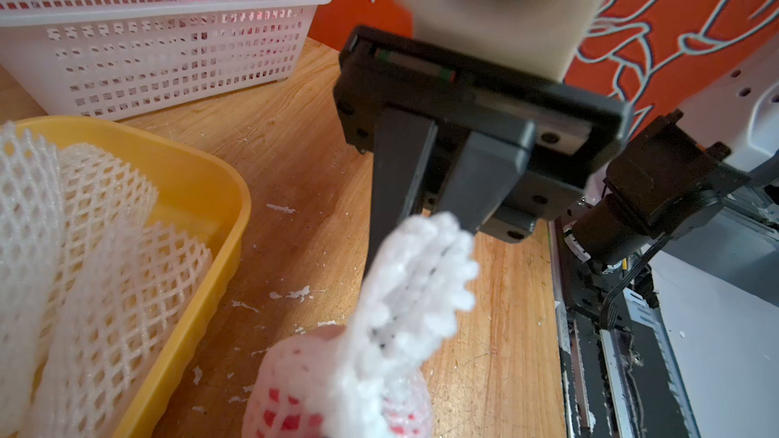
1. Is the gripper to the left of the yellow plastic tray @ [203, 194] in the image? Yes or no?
No
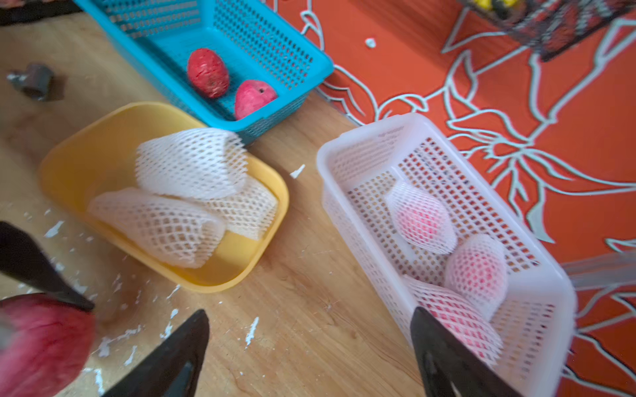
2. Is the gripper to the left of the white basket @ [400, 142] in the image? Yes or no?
Yes
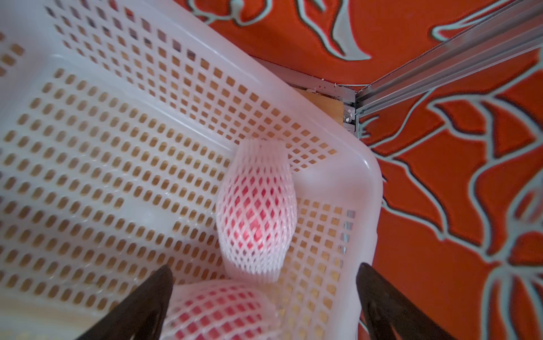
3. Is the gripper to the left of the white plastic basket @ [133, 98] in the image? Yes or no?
No
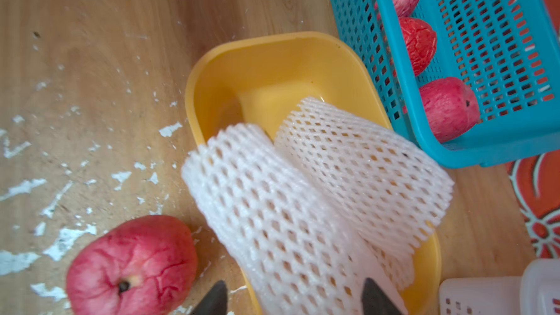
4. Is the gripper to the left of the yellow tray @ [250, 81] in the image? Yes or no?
No
